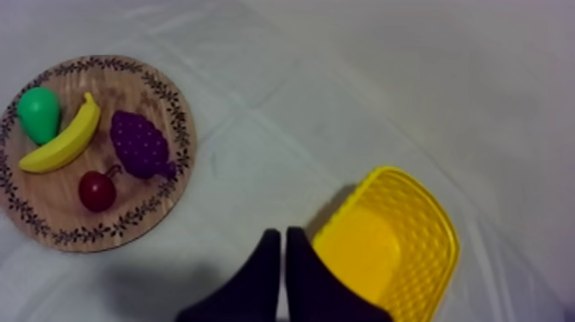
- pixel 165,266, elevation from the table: 0 cm
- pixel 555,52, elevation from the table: 31 cm
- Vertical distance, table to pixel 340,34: 6 cm
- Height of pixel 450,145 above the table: 5 cm
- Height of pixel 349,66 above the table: 3 cm
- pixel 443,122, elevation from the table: 7 cm
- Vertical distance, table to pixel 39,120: 4 cm
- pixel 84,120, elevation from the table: 3 cm
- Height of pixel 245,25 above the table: 0 cm
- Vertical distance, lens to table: 41 cm
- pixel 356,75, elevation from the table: 2 cm
